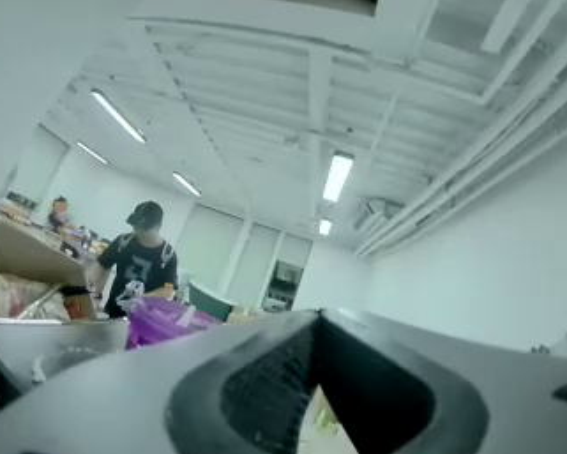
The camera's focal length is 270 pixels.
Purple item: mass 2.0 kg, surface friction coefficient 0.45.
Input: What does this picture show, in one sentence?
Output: A wide-angle gripper-camera view of a white-walled workspace, with a person in a black t-shirt and cap standing by some cluttered items on the left.
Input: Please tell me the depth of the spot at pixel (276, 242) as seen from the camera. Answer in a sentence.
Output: The distance from the camera to the spot at pixel (276, 242) comes out to 5.25 m.
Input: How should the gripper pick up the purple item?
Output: Gently, by its rim or edge.
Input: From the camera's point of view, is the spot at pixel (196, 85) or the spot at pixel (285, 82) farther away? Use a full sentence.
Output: Comparing the spot at pixel (196, 85) and the spot at pixel (285, 82), the more distant object is the spot at pixel (196, 85).
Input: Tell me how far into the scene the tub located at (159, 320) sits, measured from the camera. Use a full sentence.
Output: The tub located at (159, 320) lies at roughly 0.38 m from the camera.
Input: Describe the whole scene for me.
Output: The camera is tilted up in a bright white room with exposed ceiling pipes and strip lights. A person in a dark cap and black t-shirt stands on the left near a cardboard box and a purple item, with another person further back. The dark gripper fingers fill the bottom of the frame.
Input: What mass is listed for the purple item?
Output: 2.0 kg
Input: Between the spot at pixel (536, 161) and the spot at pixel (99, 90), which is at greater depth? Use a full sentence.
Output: Given the spot at pixel (536, 161) and the spot at pixel (99, 90), the farther one from the lens is the spot at pixel (99, 90).
